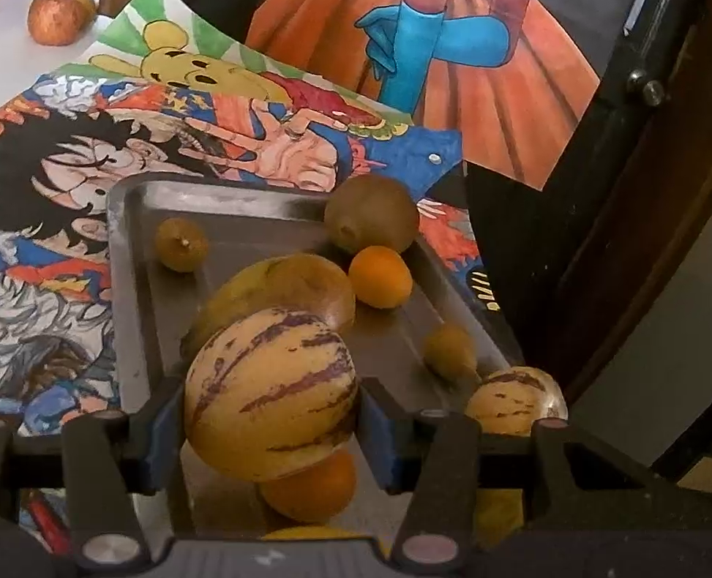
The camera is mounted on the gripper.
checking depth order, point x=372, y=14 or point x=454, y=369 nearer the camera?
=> point x=454, y=369
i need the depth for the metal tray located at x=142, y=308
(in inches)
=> 8.6
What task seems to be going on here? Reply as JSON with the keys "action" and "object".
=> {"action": "grasping", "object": "striped fruit"}
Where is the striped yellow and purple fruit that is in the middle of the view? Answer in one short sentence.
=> It is between the two jaws of the gripper.
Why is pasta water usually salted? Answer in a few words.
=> To season the pasta.
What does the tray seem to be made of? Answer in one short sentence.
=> The tray seems to be made of metal.
